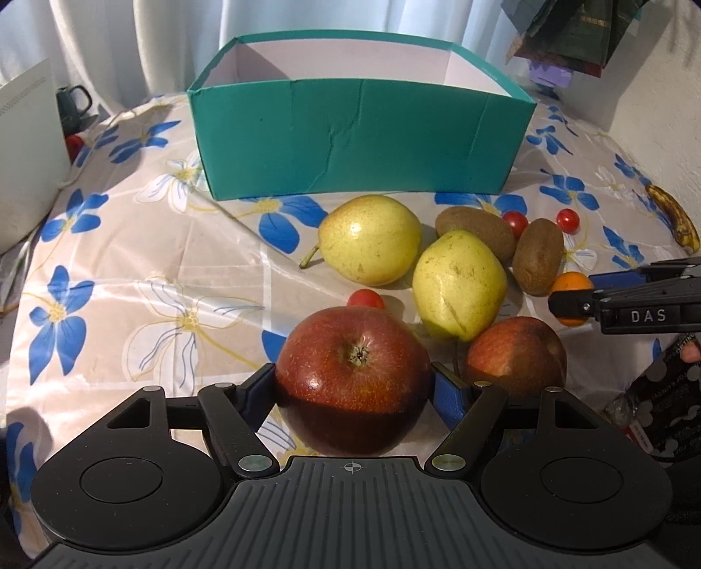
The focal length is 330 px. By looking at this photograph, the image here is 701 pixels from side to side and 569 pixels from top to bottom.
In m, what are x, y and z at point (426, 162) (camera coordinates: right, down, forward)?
(0.066, -0.111, 0.269)

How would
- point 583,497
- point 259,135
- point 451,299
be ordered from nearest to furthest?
1. point 583,497
2. point 451,299
3. point 259,135

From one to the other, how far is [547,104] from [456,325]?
662 millimetres

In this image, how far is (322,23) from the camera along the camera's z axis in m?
0.445

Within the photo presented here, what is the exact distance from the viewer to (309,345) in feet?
0.394

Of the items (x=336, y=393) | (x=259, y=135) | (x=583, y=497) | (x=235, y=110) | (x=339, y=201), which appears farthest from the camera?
(x=339, y=201)

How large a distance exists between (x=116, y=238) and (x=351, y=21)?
545 millimetres

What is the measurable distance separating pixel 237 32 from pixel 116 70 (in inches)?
8.67

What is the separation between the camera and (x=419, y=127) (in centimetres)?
23.7

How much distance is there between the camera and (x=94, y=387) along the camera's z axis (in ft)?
0.550

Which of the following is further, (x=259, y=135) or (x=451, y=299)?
(x=259, y=135)

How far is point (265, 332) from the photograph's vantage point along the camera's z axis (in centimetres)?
20.3

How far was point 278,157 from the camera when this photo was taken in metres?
0.249

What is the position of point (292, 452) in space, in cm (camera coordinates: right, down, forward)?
(-3.3, 9.1, 16.5)

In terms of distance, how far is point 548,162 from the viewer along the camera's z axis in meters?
0.369

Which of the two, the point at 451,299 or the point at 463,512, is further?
the point at 451,299

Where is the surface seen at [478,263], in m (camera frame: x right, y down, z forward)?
(0.073, -0.015, 0.179)

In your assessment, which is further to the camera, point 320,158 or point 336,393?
point 320,158

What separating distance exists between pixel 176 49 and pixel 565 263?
618 millimetres

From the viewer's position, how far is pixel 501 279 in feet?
0.597

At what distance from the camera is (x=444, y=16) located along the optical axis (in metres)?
0.471

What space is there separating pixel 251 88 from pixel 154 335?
7.37 inches
